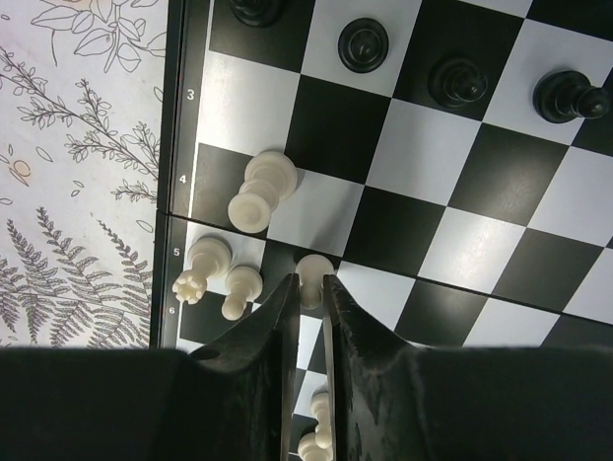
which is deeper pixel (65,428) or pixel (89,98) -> pixel (89,98)
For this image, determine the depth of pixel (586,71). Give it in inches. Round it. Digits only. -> 5
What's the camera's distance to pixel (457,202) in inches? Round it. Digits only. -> 6
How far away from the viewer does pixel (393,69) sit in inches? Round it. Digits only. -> 5
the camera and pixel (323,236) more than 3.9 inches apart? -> yes
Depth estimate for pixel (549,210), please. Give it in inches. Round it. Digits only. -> 5
